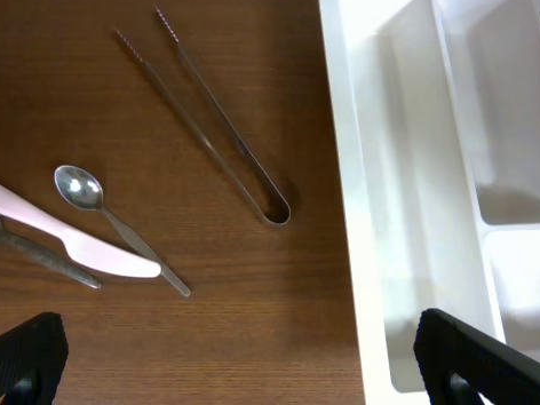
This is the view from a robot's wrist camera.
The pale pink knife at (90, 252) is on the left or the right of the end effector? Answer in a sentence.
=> Relative to my fingers, the pale pink knife is on my left.
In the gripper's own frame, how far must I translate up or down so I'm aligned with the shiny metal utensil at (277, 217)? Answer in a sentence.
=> The up/down move of the end effector in its own frame that lines it up with the shiny metal utensil at (277, 217) is 7 cm down.
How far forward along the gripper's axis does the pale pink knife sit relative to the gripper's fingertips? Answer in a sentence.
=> The forward offset of the pale pink knife from the gripper's fingertips along the gripper's axis is 17 cm.
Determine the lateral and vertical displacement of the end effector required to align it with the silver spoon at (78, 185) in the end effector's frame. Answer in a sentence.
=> To line the gripper up with the silver spoon at (78, 185) in its own frame, it should move 13 cm left and 4 cm down.
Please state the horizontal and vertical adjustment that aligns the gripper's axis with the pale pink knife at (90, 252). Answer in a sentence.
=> The alignment correction needed for the pale pink knife at (90, 252) in the end effector's frame is 12 cm left and 9 cm down.
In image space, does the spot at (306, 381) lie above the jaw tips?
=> No.
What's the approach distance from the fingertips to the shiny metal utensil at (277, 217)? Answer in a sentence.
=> In the gripper's forward direction, the gap from the tips to the shiny metal utensil at (277, 217) measures 19 cm.
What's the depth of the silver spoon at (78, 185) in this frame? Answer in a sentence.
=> Looking through the camera, the silver spoon at (78, 185) is about 28 cm away.
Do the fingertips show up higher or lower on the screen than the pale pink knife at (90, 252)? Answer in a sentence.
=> The fingertips are lower in the picture.
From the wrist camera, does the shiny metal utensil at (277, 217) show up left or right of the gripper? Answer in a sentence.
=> Measured against the claw, the shiny metal utensil at (277, 217) lies right.
